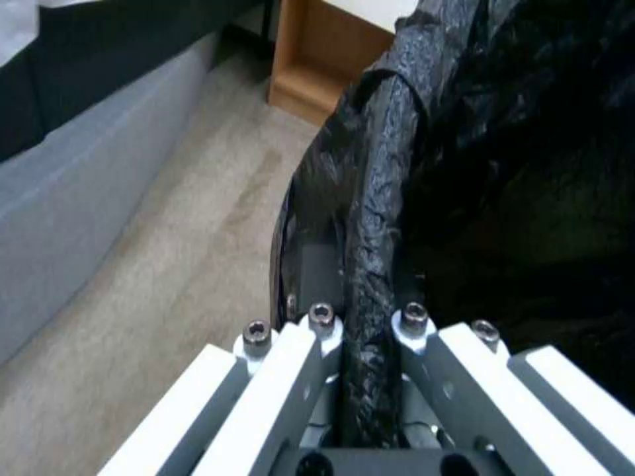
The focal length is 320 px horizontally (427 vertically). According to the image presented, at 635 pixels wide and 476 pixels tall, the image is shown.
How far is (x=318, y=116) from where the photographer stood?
1.02 metres

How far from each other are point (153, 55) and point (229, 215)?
0.854ft

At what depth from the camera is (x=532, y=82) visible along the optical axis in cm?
17.5

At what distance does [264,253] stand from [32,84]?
394 millimetres

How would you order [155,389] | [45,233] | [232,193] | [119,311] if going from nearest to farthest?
[45,233] → [155,389] → [119,311] → [232,193]

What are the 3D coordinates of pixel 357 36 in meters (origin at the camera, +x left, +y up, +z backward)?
(-0.145, 0.540, -1.167)

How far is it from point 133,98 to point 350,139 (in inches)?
20.90

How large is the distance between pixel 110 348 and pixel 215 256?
0.21m

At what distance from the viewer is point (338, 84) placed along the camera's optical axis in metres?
1.12

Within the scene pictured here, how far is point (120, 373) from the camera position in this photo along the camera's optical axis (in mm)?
445

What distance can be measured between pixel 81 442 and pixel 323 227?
425mm

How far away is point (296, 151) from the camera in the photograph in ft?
2.99

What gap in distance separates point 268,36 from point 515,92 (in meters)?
1.22

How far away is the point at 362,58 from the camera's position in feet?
3.92

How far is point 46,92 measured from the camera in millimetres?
385

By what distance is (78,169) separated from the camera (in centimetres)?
42.8

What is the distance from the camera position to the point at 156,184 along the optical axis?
67.8cm

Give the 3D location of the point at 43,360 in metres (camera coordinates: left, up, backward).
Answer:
(0.365, -0.125, -0.425)

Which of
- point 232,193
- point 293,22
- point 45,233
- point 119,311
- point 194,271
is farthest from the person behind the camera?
point 293,22

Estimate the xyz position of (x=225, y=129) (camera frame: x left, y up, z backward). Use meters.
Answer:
(0.250, 0.216, -0.876)

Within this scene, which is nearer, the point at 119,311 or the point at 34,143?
the point at 34,143

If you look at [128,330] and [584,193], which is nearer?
[584,193]

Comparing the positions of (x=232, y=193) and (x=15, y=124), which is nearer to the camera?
(x=15, y=124)
